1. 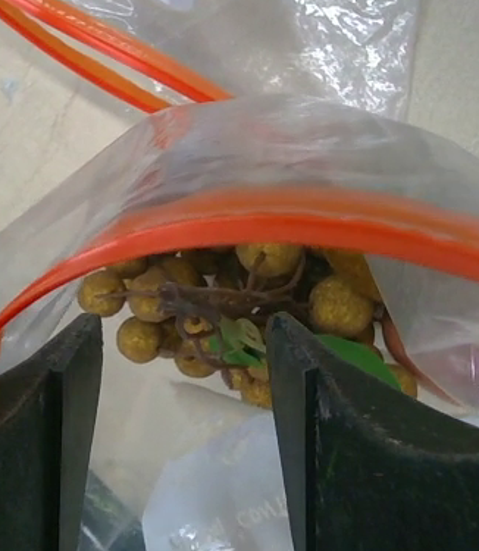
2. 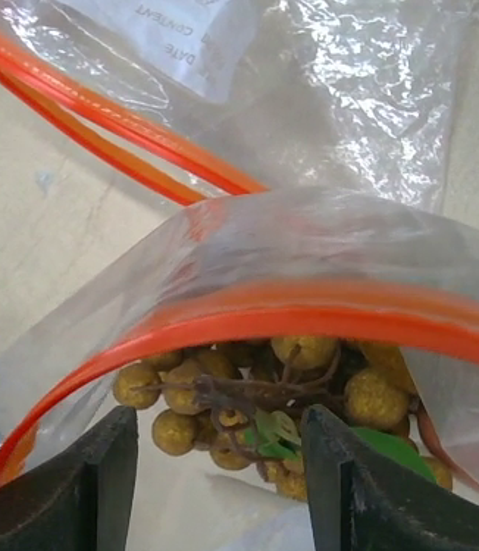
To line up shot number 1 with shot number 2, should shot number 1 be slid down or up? down
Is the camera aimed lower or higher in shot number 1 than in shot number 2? lower
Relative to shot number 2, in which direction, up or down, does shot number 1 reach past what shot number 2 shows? down
